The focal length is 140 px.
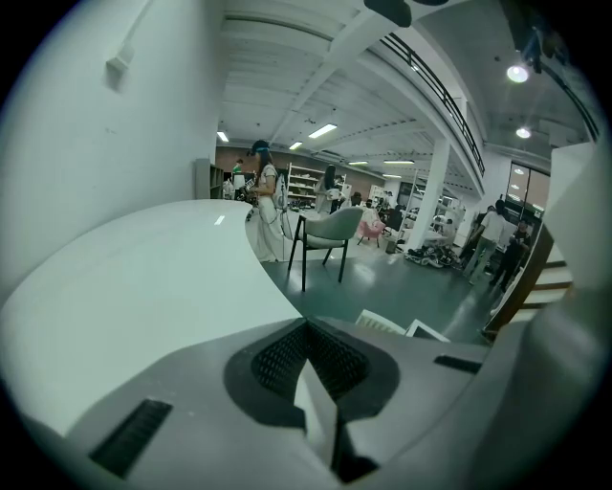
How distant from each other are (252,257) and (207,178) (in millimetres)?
1314

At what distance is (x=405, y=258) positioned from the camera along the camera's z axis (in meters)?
2.38

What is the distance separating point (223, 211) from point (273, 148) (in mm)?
5304

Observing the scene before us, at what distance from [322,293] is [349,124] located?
393.9 centimetres

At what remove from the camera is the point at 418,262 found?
217.0 centimetres

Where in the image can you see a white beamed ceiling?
(287, 77)

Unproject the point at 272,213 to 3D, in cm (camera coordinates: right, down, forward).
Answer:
(-37.2, -37.5, 162.7)

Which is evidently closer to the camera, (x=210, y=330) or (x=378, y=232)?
(x=210, y=330)

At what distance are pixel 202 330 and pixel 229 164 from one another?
19.599 feet

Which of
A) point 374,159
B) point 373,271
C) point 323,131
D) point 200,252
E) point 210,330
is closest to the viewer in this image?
point 210,330

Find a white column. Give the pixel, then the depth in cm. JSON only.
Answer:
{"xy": [430, 198], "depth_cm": 215.3}

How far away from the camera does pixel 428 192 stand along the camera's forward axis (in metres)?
2.17

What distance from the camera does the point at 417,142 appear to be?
268.0cm

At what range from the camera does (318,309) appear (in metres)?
1.07

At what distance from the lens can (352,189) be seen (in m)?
4.92

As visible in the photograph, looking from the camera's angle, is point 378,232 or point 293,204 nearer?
point 378,232

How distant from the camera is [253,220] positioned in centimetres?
373.2

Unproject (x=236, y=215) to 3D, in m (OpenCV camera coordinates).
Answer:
(-0.224, -0.101, 0.449)

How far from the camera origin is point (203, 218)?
1.249 feet
